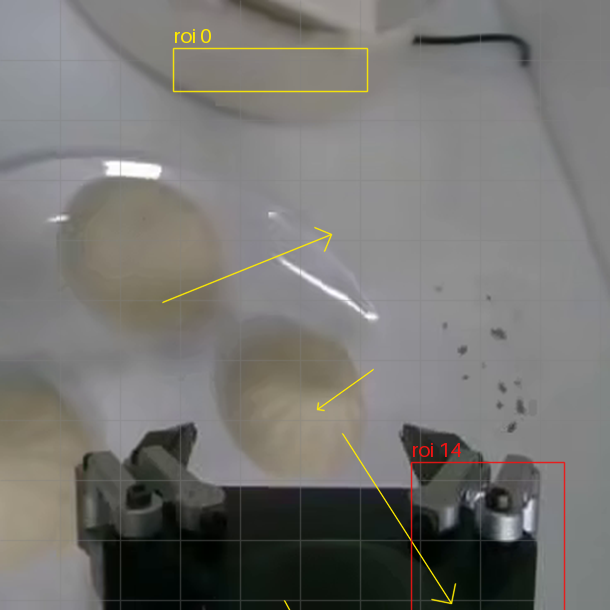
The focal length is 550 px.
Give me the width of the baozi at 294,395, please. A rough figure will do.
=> 83 millimeters
